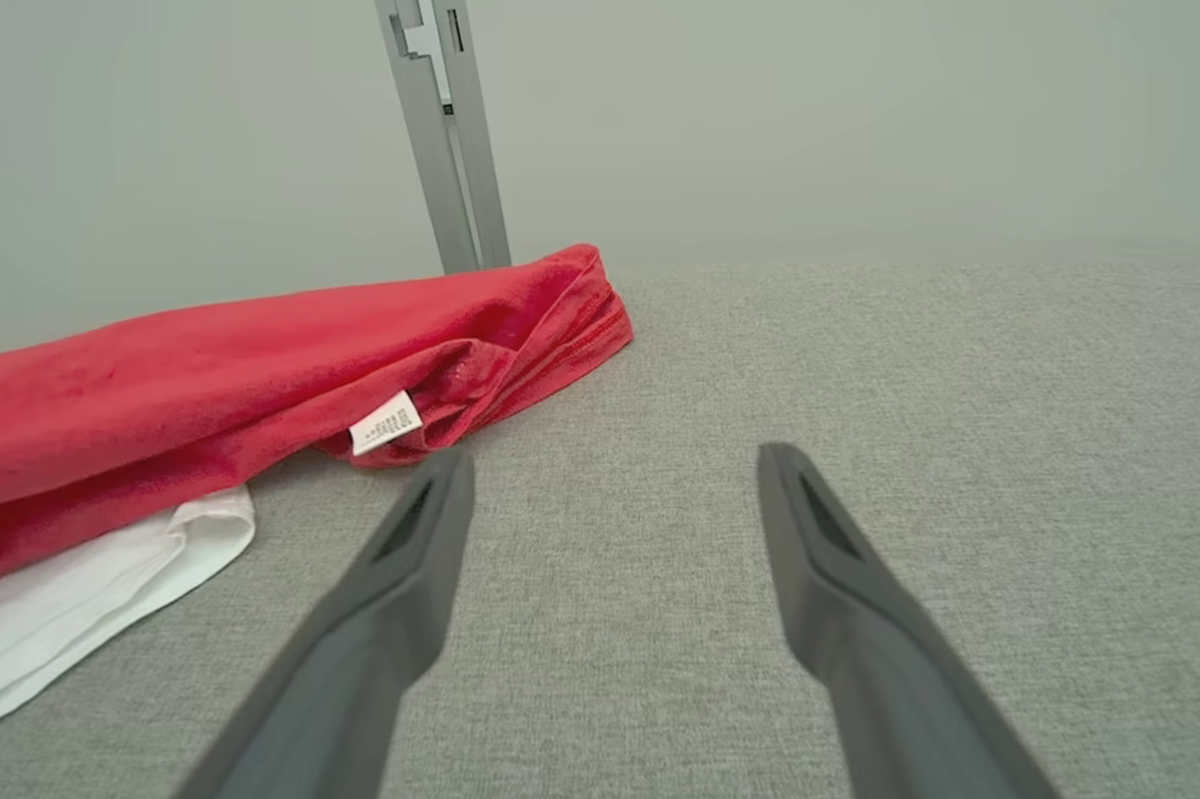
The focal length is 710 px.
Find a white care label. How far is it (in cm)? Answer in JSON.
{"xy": [393, 418], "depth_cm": 27.0}
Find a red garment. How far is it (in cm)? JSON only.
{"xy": [61, 436], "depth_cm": 24.5}
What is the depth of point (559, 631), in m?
0.216
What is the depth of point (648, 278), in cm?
42.5
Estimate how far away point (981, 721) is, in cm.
6.5
